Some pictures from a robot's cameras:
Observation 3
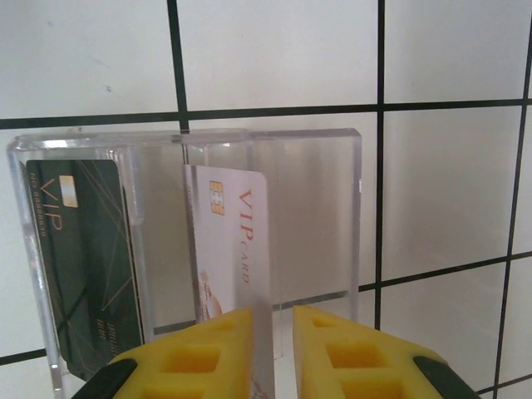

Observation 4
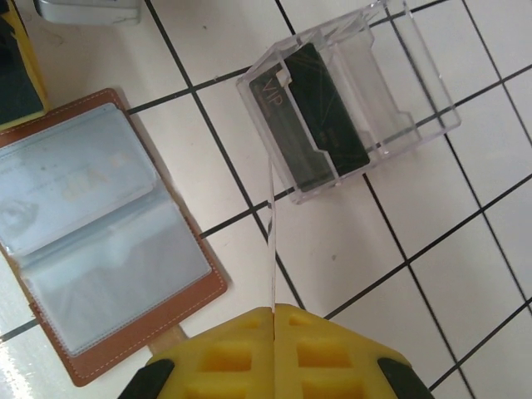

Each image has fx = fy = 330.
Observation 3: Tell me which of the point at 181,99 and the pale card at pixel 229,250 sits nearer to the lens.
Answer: The pale card at pixel 229,250
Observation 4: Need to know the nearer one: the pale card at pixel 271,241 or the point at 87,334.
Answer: The point at 87,334
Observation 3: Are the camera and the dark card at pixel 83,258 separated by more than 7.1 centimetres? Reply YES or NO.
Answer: YES
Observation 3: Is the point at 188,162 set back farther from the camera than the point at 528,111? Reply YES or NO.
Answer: NO
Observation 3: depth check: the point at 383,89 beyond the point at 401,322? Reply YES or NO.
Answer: NO
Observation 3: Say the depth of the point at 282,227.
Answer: Approximately 16.6 centimetres
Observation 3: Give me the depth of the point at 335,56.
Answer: Approximately 15.8 centimetres
